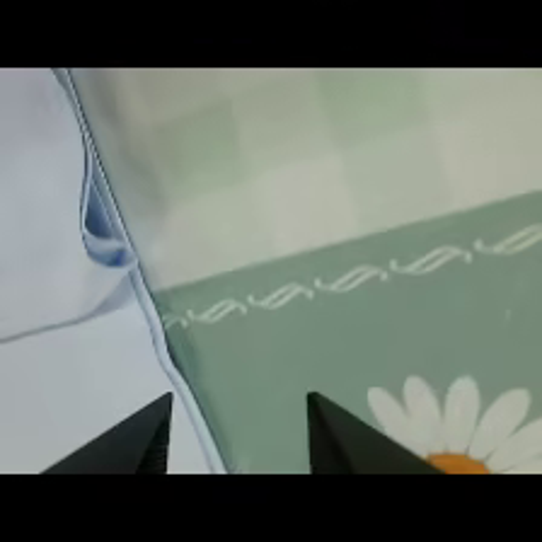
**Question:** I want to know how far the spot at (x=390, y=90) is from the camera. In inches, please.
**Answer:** About 9.4 inches

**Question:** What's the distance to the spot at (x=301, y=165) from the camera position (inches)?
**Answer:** About 10.3 inches

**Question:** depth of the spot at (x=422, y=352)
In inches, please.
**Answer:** About 10.8 inches

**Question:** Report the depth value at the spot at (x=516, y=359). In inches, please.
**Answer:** About 10.2 inches

